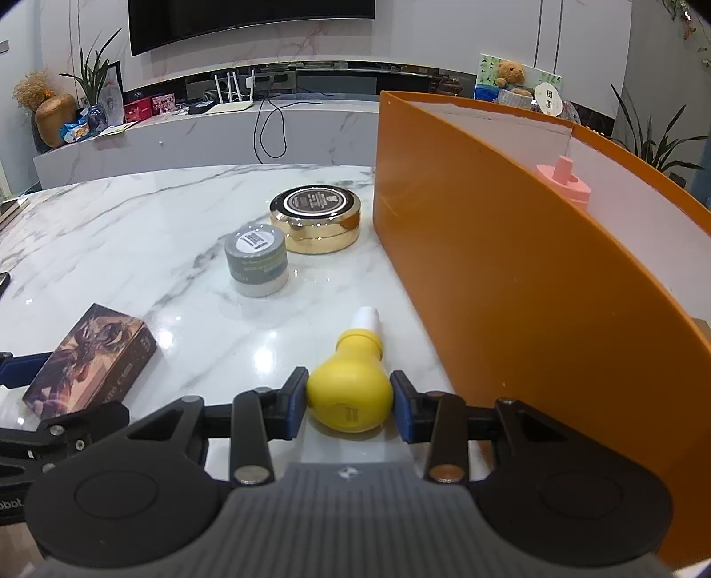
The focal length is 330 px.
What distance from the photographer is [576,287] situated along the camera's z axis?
78mm

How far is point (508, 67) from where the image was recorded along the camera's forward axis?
3.291 feet

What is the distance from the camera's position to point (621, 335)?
0.062 m

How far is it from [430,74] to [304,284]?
1.424m

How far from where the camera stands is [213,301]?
0.216 m

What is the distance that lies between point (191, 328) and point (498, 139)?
289mm

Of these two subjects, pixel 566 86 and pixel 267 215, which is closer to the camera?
pixel 267 215

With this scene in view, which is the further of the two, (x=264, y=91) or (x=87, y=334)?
(x=264, y=91)

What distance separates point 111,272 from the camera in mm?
238

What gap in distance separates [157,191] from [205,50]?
142.0 centimetres

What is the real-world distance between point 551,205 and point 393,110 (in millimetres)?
151

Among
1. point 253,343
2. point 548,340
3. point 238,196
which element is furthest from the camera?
point 238,196

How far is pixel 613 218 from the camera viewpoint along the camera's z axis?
0.233m

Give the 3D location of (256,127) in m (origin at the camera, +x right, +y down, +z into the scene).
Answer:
(-0.386, -0.698, 1.195)

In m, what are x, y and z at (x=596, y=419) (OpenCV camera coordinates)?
(0.069, 0.034, 0.070)

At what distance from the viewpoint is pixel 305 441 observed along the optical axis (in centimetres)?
14.8

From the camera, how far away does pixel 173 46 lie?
113.4 cm

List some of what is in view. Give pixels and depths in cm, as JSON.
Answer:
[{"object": "orange bin", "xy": [511, 275], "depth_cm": 10.9}, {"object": "grey jar", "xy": [258, 260], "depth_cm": 20.1}, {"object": "yellow bottle", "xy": [351, 395], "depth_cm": 11.1}, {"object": "marble counter", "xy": [133, 249], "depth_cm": 26.3}]
